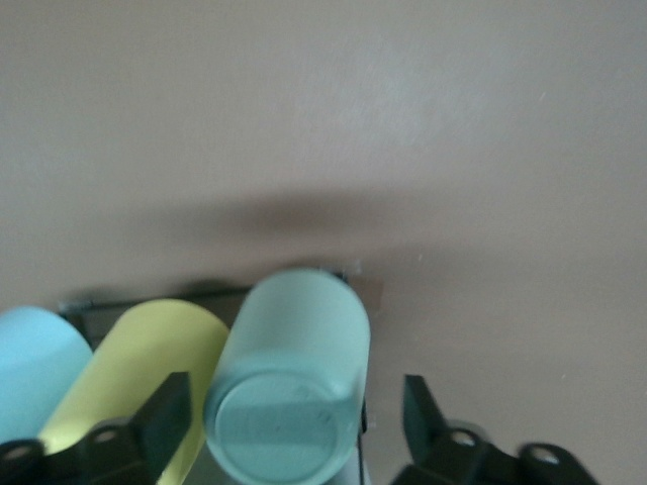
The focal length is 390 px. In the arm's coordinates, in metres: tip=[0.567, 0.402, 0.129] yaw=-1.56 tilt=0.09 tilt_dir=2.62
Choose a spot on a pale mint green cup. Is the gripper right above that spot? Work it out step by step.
Pale mint green cup: at (294, 395)
Going straight down, the gripper lands at: (300, 386)
Error right in the picture ≈ 0.000 m
Error up in the picture ≈ 0.008 m, ignoring height (the point only appears below the landing spot because of the viewpoint)
Picture right, in the arm's axes = (cos(yaw), sin(yaw)) = (cos(-1.56), sin(-1.56)) = (0.011, -1.000)
Picture up, in the arm's axes = (-sin(yaw), cos(yaw)) = (1.000, 0.011)
Move = error right × picture right + error up × picture up = 0.000 × (0.011, -1.000) + 0.008 × (1.000, 0.011) = (0.008, 0.000) m
Target = tip + move = (0.567, 0.402) + (0.008, 0.000) = (0.575, 0.402) m
Distance to move = √(0.008² + 0.000²) = 0.008 m
Lined up (within 0.02 m)? 0.008 < 0.02, so yes
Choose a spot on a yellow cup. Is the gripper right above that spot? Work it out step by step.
Yellow cup: at (132, 369)
Going straight down, the gripper lands at: (300, 386)
Error right in the picture ≈ -0.075 m
Error up in the picture ≈ 0.004 m
Picture right, in the arm's axes = (cos(yaw), sin(yaw)) = (cos(-1.56), sin(-1.56)) = (0.011, -1.000)
Picture up, in the arm's axes = (-sin(yaw), cos(yaw)) = (1.000, 0.011)
Move = error right × picture right + error up × picture up = -0.075 × (0.011, -1.000) + 0.004 × (1.000, 0.011) = (0.003, 0.075) m
Target = tip + move = (0.567, 0.402) + (0.003, 0.075) = (0.570, 0.477) m
Distance to move = √(0.003² + 0.075²) = 0.075 m
Lined up (within 0.02 m)? 0.075 ≥ 0.02, so no
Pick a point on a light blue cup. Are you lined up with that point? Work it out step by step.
Light blue cup: at (35, 358)
Going straight down, the gripper lands at: (300, 386)
Error right in the picture ≈ -0.140 m
Error up in the picture ≈ -0.004 m
Picture right, in the arm's axes = (cos(yaw), sin(yaw)) = (cos(-1.56), sin(-1.56)) = (0.011, -1.000)
Picture up, in the arm's axes = (-sin(yaw), cos(yaw)) = (1.000, 0.011)
Move = error right × picture right + error up × picture up = -0.140 × (0.011, -1.000) + (-0.004) × (1.000, 0.011) = (-0.006, 0.140) m
Target = tip + move = (0.567, 0.402) + (-0.006, 0.140) = (0.561, 0.542) m
Distance to move = √((-0.006)² + 0.140²) = 0.140 m
Lined up (within 0.02 m)? 0.140 ≥ 0.02, so no
